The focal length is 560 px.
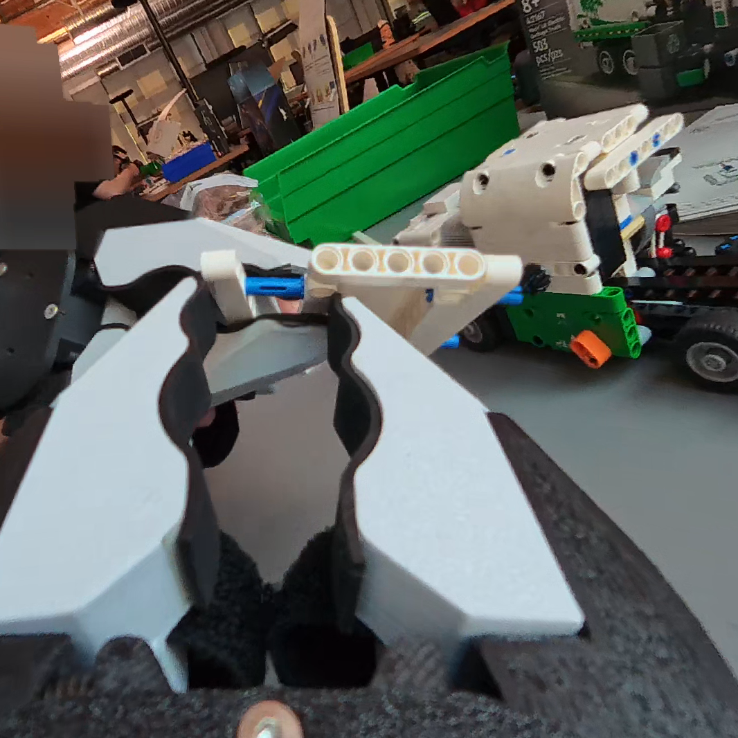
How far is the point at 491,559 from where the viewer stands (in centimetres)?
7.4

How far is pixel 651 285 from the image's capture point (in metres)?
0.253

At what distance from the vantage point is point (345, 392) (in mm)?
107

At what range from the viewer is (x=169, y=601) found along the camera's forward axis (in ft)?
0.223

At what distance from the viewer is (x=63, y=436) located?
8.1 centimetres

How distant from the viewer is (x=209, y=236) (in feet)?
0.562

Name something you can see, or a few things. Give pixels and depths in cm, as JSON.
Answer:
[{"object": "blue pin", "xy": [273, 285], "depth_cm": 14.8}, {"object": "green bin", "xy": [392, 149], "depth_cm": 58.9}]

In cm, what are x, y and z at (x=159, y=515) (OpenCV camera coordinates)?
(-2.9, 2.0, 7.2)

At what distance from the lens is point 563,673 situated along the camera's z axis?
6.3cm

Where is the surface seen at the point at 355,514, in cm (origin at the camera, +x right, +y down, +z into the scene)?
(-0.3, 1.9, 7.7)

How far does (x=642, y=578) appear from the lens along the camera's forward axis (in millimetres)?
75
